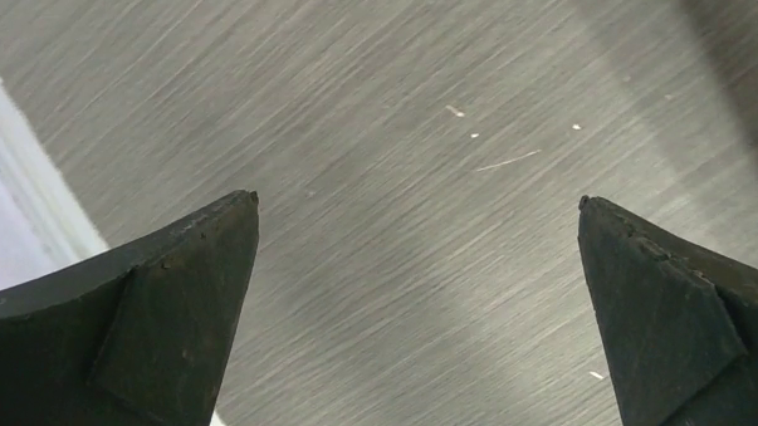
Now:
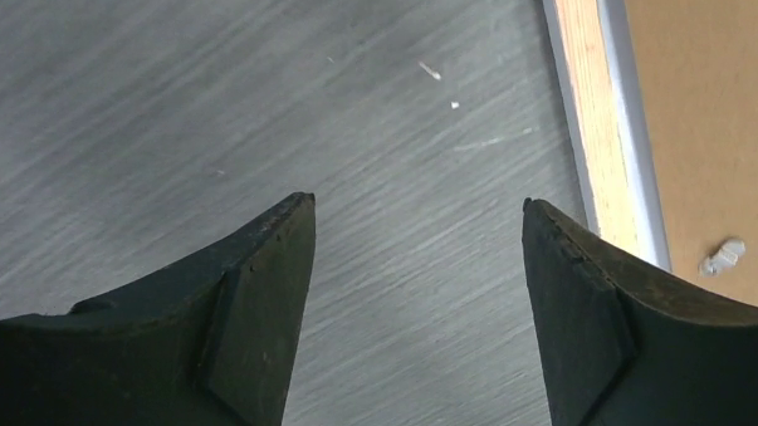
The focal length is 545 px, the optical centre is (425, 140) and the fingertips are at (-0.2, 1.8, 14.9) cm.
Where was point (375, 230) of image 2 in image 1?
[420, 238]
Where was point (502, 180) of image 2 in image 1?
[515, 194]
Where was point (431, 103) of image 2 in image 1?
[457, 135]
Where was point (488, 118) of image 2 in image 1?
[500, 144]
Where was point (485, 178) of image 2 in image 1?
[502, 192]
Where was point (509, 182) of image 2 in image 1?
[521, 196]
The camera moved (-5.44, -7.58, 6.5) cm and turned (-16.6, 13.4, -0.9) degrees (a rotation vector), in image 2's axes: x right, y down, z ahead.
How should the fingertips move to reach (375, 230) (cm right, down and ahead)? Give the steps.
In image 1: (420, 238)
Lens distortion: small
Without the rotation = (420, 238) rotated by (16.6, -13.4, 0.9) degrees = (289, 77)
Shift in y = 77 - 230 = -153 px
Pixels from centre = 77 - 140 = -63 px
Depth = (focal length × move down - pixels from centre × move ahead) / shift = (545 × (-7.58) - (-63) × 6.5) / (-153) = (-4131.1 - (-409.5)) / (-153) = -3721.6 / (-153) = 24.3 cm
Right of the camera = (x - centre x) × depth / focal length = (375 - 425) × 24.3 / 545 = -2.2 cm
Down from the camera = (y - centre y) × depth / focal length = (230 - 140) × 24.3 / 545 = 4.0 cm
Offset = (right, down, depth) - fingertips = (-2.2, 4.0, 24.3) - (-0.2, 1.8, 14.9) = (-2.0, 2.2, 9.4) cm
Between the fingers? no
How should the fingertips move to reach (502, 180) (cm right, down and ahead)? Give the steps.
In image 1: (515, 194)
Lens distortion: small
Without the rotation = (515, 194) rotated by (16.6, -13.4, 0.9) degrees = (387, 35)
Shift in y = 35 - 180 = -145 px
Pixels from centre = 35 - 140 = -105 px
Depth = (focal length × move down - pixels from centre × move ahead) / shift = (545 × (-7.58) - (-105) × 6.5) / (-145) = (-4131.1 - (-682.5)) / (-145) = -3448.6 / (-145) = 23.8 cm
Right of the camera = (x - centre x) × depth / focal length = (502 - 425) × 23.8 / 545 = 3.4 cm
Down from the camera = (y - centre y) × depth / focal length = (180 - 140) × 23.8 / 545 = 1.7 cm
Offset = (right, down, depth) - fingertips = (3.4, 1.7, 23.8) - (-0.2, 1.8, 14.9) = (3.6, -0.1, 8.9) cm
Between the fingers? no
